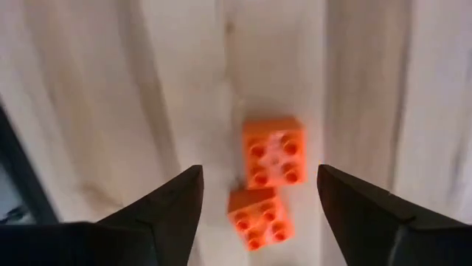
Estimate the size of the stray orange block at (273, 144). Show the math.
True span ≈ 3.5 cm
Edge pixels: (271, 121), (278, 185)
Span in the image = √((278 - 271)² + (185 - 121)²) = 64 px
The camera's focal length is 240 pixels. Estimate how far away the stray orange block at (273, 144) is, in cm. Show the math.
Depth = focal length × true span / span in the image = 240 × 3.5 / 64 = 13.1 cm
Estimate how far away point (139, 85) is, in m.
0.130
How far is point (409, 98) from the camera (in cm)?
12.8
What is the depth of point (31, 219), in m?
0.166
